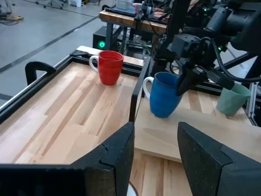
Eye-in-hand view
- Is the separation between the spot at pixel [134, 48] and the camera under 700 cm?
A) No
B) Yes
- B)
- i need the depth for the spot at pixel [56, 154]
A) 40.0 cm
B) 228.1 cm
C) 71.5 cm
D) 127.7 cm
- A)
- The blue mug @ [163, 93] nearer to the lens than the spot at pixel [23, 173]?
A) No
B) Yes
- A)
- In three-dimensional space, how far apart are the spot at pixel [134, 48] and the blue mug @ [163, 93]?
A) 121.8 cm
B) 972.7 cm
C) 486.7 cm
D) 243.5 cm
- D)
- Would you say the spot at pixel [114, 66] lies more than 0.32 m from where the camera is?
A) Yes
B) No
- A)
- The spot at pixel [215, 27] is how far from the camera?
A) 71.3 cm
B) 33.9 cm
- B)
